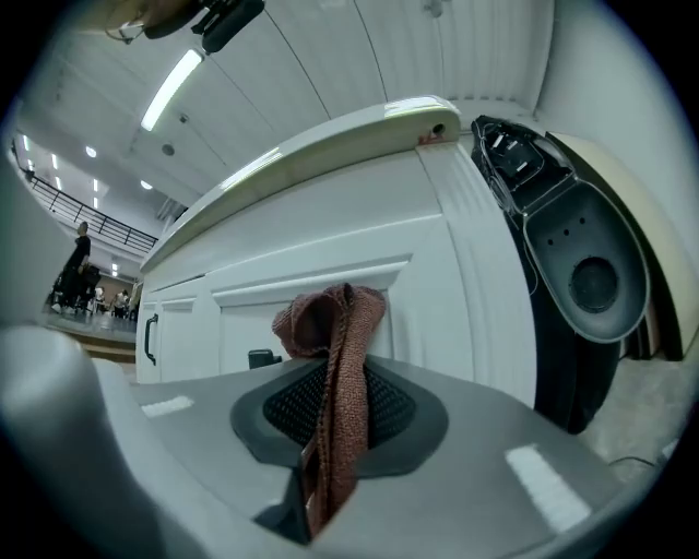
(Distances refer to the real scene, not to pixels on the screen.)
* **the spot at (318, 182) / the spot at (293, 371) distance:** 18.8 cm.
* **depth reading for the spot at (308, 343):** 9.8 cm.
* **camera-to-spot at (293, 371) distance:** 7.6 cm.
